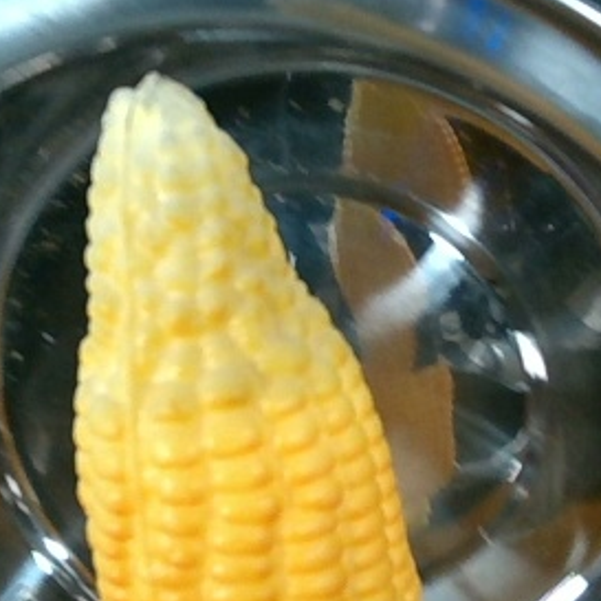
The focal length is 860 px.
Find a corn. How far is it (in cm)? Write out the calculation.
Position in the image: (241, 573)
Opposite edges: (82, 507), (385, 440)
Span in the image = √((385 - 82)² + (507 - 440)²) = 310 px
True span ≈ 4.0 cm
Depth = focal length · true span / span in the image = 860 · 4.0 / 310 = 11.1 cm
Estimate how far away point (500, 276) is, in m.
0.231
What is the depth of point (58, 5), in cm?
13.1
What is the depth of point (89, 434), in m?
0.107
